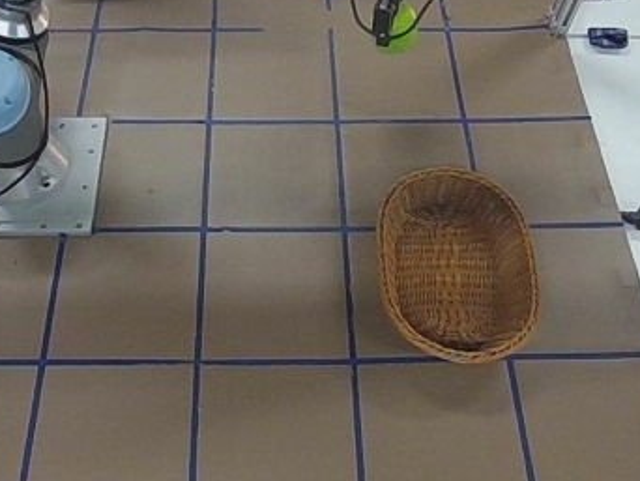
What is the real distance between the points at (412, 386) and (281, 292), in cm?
25.3
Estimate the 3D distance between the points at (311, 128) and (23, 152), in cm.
51.6
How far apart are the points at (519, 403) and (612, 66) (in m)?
0.845
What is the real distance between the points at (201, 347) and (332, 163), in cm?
41.9
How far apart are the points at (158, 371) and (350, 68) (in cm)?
71.6
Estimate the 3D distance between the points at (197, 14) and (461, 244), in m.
0.744
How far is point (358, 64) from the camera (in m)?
1.376
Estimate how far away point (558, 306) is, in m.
1.106
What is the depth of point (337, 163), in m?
1.253
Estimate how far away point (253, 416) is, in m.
1.024
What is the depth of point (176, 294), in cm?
112.2
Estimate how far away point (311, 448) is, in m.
0.998
